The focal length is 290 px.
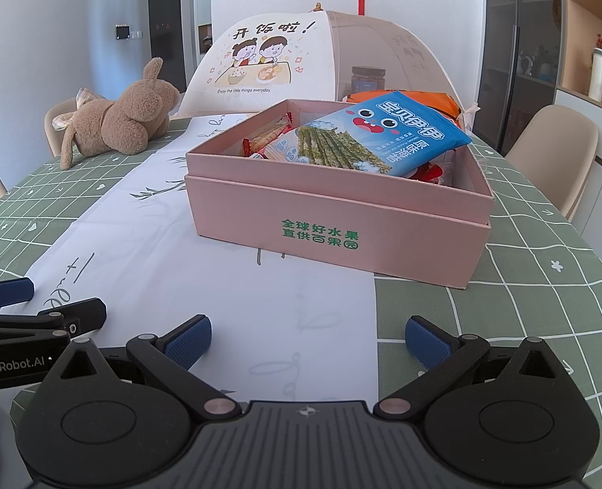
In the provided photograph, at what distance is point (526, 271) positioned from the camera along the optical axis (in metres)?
0.185

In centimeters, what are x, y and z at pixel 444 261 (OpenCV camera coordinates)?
(8.8, 1.0, 16.7)

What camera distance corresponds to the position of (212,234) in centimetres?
22.0

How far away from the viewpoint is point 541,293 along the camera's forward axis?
0.166m

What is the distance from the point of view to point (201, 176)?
19.2cm

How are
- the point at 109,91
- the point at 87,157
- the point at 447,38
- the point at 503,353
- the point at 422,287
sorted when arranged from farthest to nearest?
1. the point at 109,91
2. the point at 447,38
3. the point at 87,157
4. the point at 422,287
5. the point at 503,353

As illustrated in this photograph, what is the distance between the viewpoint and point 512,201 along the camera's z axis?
275 mm

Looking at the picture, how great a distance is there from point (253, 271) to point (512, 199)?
0.298m

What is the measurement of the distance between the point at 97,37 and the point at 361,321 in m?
3.065

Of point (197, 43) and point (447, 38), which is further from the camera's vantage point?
point (197, 43)

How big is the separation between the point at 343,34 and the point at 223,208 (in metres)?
0.552

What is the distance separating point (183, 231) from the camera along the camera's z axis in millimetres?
234

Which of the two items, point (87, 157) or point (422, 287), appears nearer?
point (422, 287)

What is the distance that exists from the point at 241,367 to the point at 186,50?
443.6 cm

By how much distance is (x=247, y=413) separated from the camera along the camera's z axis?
2.13 inches

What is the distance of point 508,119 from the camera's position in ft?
4.136

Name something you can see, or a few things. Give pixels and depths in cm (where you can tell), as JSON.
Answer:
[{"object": "pink cardboard box", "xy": [335, 235], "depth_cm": 18.3}, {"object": "blue seaweed snack packet", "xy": [383, 136], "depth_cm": 21.1}, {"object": "orange packet", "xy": [437, 102], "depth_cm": 31.1}, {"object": "mesh food cover", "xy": [303, 60]}]

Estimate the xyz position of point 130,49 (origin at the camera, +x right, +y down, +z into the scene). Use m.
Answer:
(-1.752, -1.998, 2.176)
